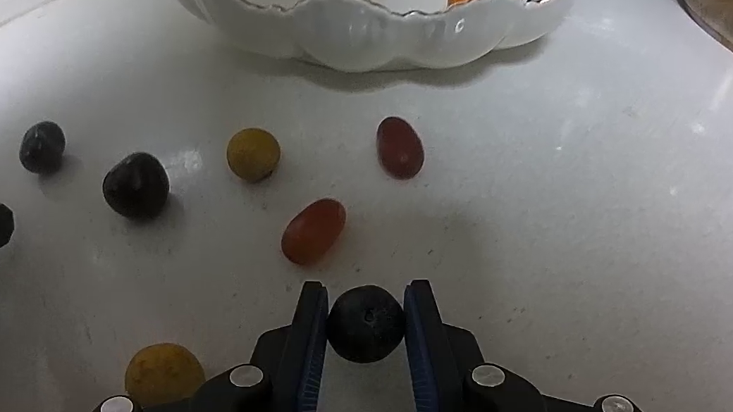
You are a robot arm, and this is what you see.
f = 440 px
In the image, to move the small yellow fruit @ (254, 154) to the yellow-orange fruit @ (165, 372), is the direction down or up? down
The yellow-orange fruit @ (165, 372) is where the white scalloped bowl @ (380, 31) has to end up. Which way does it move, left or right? left
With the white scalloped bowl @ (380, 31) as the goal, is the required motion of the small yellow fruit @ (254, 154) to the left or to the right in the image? right
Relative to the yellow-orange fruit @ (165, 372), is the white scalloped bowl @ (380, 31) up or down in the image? up
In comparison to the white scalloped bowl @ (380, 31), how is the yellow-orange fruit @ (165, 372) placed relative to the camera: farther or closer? closer
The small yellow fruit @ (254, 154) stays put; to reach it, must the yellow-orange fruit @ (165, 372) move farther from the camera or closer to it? farther
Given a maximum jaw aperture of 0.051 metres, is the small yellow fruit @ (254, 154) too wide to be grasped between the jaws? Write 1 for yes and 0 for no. 0
